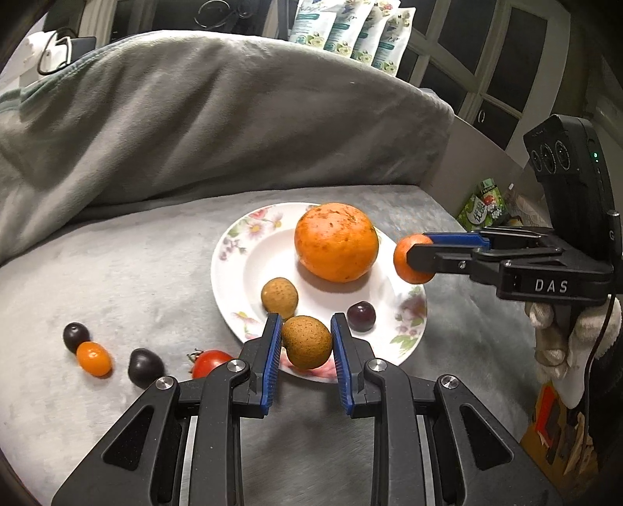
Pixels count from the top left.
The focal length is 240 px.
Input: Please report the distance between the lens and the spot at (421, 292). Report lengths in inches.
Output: 7.6in.
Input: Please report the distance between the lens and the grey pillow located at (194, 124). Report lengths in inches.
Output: 7.6in.
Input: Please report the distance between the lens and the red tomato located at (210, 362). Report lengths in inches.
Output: 4.8in.
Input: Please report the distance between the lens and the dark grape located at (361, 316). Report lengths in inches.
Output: 6.9in.
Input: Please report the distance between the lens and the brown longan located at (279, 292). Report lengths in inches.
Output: 6.5in.
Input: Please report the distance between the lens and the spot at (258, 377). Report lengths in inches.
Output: 2.9in.
